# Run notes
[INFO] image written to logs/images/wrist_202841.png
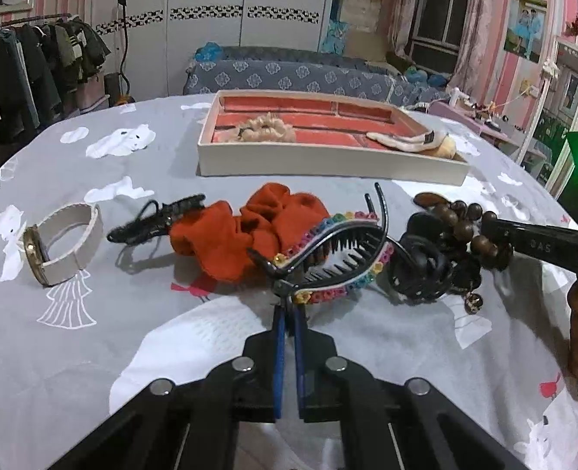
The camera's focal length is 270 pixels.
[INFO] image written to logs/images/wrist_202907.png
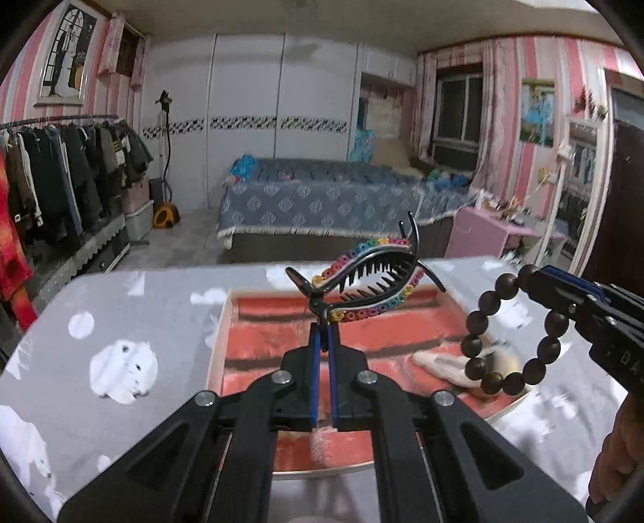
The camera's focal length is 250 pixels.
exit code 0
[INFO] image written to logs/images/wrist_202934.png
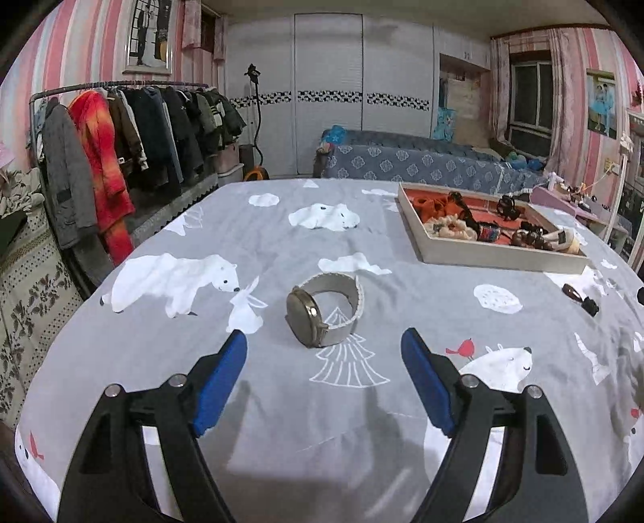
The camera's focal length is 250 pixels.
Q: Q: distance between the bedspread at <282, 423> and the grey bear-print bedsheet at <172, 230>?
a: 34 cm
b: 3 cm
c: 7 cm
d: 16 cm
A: a
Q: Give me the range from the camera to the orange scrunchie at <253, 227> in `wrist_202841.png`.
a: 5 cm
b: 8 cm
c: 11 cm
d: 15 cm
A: d
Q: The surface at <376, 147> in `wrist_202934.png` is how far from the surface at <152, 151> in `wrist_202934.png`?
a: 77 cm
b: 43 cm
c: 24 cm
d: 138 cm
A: d
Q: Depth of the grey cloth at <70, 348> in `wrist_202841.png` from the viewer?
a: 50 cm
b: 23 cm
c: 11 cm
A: c
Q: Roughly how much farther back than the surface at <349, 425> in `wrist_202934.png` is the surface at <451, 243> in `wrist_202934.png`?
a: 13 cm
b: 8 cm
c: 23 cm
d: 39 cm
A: a
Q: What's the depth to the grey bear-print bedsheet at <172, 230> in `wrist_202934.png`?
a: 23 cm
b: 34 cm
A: b
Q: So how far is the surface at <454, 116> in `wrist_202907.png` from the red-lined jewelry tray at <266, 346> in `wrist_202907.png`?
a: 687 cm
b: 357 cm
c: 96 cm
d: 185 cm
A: b
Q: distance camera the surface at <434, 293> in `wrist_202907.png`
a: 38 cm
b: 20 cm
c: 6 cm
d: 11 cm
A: a
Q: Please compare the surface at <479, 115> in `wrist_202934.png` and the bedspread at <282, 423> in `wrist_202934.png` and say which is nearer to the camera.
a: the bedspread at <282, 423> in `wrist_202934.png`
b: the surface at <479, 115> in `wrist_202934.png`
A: a
